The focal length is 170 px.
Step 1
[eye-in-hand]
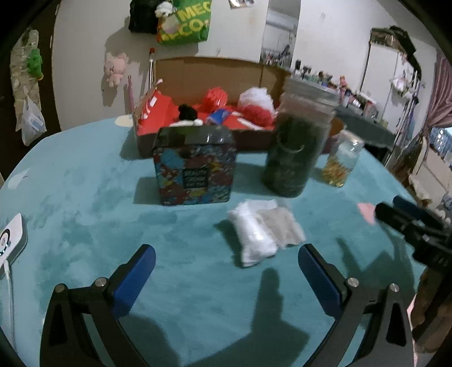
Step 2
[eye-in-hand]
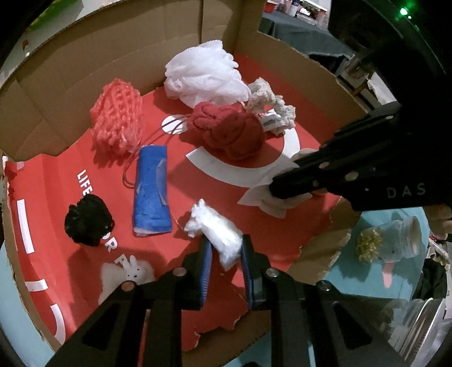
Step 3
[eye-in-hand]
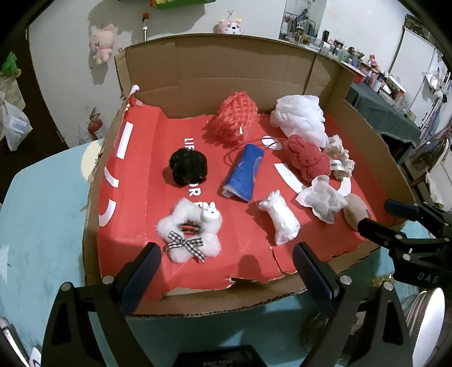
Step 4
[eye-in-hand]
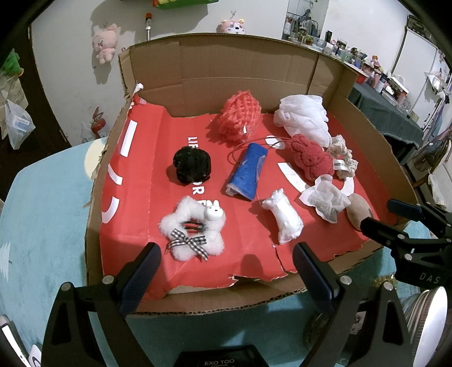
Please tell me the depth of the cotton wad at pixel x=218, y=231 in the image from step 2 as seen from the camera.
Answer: approx. 108 mm
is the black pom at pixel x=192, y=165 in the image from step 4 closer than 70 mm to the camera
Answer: nope
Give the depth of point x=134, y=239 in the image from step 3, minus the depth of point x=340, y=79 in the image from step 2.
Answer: -1532 mm
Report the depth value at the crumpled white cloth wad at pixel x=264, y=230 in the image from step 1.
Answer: approx. 131 mm
